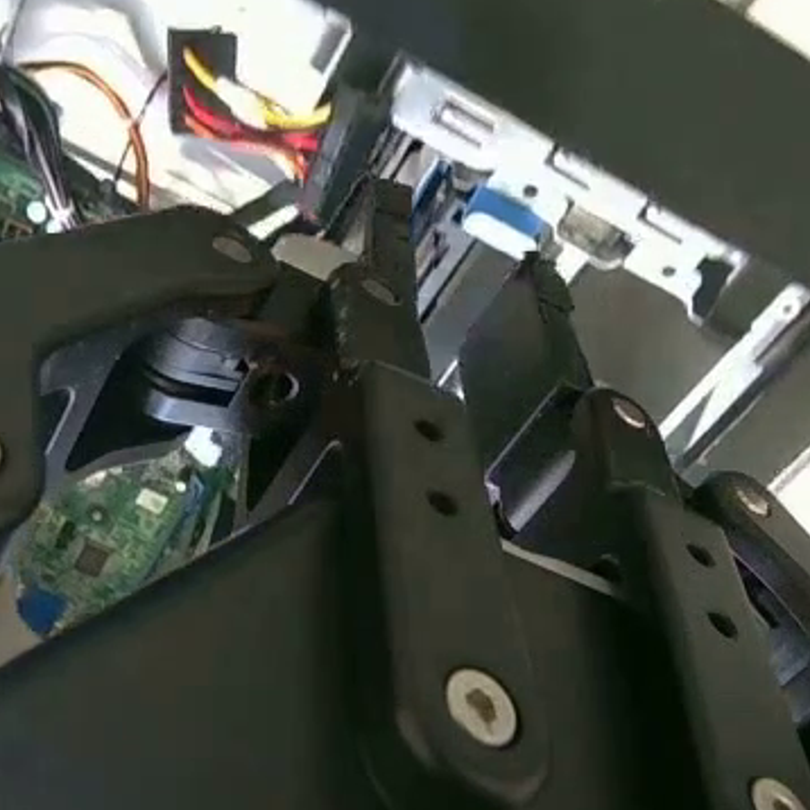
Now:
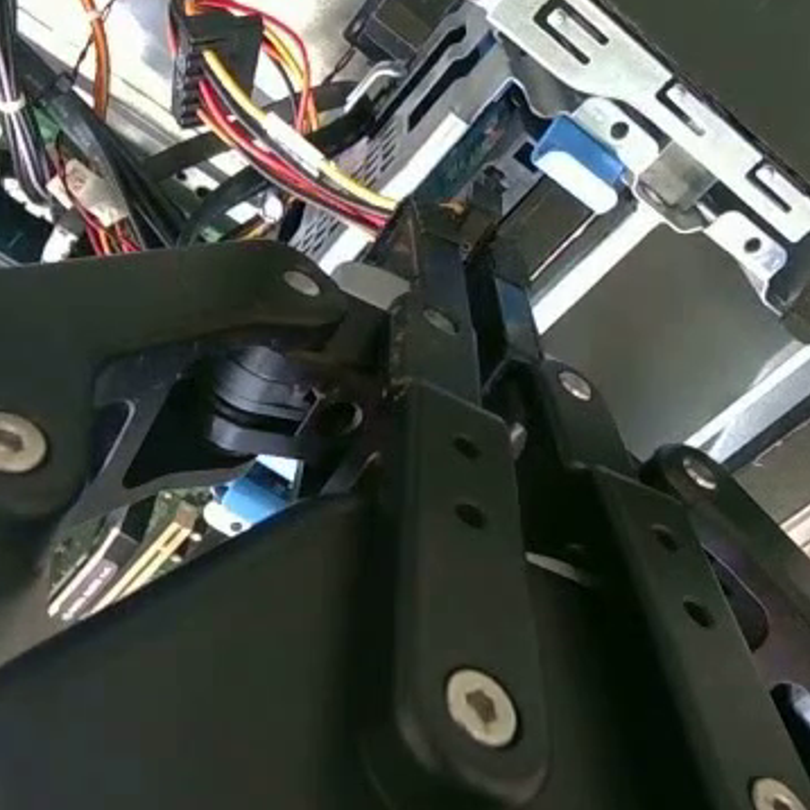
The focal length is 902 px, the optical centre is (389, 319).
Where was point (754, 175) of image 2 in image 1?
[643, 216]
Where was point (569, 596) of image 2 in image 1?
on the gripper
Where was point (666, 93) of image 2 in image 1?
[552, 160]
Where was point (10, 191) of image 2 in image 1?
hidden
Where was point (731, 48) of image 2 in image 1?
[594, 119]
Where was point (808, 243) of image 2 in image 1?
[707, 266]
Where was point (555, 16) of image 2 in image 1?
[447, 113]
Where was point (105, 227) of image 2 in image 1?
hidden
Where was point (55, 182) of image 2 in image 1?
hidden
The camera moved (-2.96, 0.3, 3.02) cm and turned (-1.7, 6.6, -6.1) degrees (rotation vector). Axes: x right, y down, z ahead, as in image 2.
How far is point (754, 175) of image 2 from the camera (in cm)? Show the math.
Match in image 1: (643, 216)
Lens distortion: small
Corrected for the turn = (643, 216) rotated by (1.7, -6.6, 6.1) degrees = (545, 213)
Disparity in x = 545 − 754 = -209 px
Pixels from centre = 545 − 389 = 156 px
Depth = (focal length × move right − pixels from centre × move ahead) ÷ disparity = (902 × (-2.96) − 156 × 3.02) ÷ (-209) = (-2669.92 − 471.12) ÷ (-209) = -3141.04 ÷ (-209) = 15.0 cm
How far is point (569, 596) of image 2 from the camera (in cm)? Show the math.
Match in image 1: it moves with the camera, so can't triangulate
Estimated depth ≈ 8.8 cm
